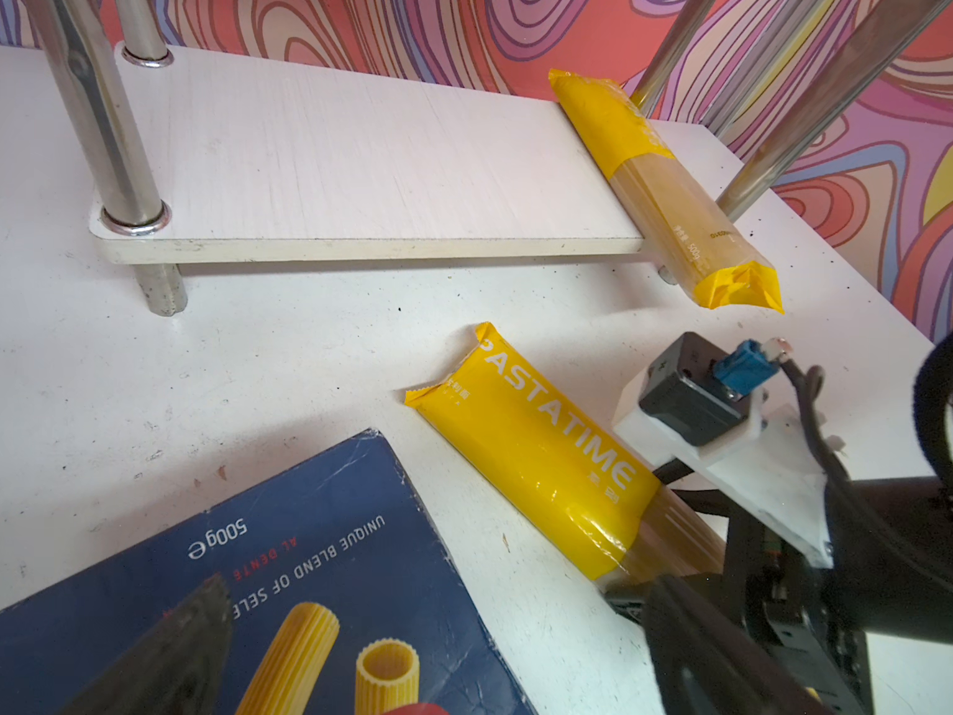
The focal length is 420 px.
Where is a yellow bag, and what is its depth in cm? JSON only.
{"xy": [724, 273], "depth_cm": 29.3}
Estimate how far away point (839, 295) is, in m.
0.52
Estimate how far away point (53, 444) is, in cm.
21.2
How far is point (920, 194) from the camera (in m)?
0.55
